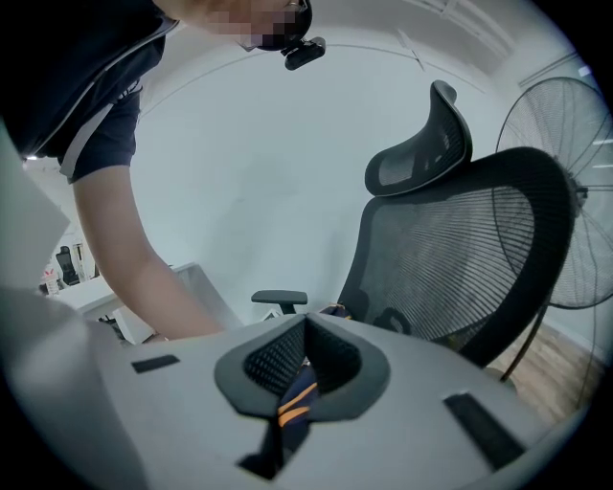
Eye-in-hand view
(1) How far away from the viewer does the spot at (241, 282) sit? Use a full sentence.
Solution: The distance between the camera and the spot at (241, 282) comes out to 69.8 cm.
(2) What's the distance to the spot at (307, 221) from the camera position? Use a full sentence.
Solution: Measured from the camera, the spot at (307, 221) is 64.5 cm away.
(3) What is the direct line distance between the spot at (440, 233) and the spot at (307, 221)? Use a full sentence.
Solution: In the real scene, the spot at (440, 233) and the spot at (307, 221) are separated by 51.6 cm, point to point.
